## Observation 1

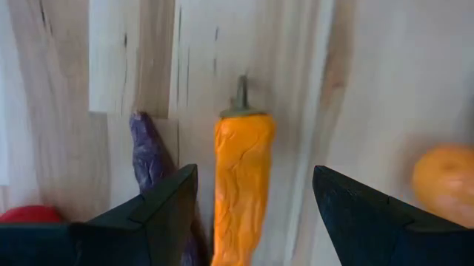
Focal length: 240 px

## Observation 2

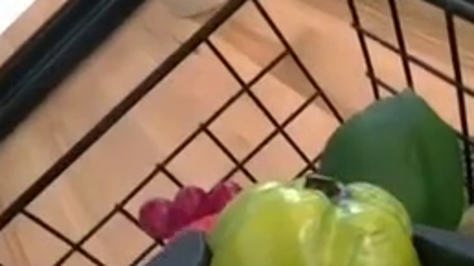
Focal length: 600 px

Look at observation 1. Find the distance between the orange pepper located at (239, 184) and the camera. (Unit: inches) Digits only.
4.6
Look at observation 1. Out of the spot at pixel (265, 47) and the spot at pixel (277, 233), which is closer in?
spot at pixel (265, 47)
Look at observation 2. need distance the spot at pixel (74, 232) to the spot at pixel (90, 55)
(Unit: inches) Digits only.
7.5
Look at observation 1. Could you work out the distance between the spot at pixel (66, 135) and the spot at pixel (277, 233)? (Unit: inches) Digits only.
5.5
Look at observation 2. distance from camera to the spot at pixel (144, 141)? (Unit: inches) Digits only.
17.1
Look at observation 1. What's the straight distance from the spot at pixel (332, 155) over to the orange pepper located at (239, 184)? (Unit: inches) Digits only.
2.7
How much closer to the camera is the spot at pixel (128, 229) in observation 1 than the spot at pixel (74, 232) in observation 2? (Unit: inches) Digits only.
14.3
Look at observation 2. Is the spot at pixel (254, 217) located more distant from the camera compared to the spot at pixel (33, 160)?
No.
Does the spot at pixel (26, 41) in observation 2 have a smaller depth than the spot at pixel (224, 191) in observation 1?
No.
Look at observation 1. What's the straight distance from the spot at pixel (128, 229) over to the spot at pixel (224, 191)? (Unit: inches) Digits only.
2.6
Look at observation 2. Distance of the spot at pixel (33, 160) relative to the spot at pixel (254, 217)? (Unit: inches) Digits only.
17.4
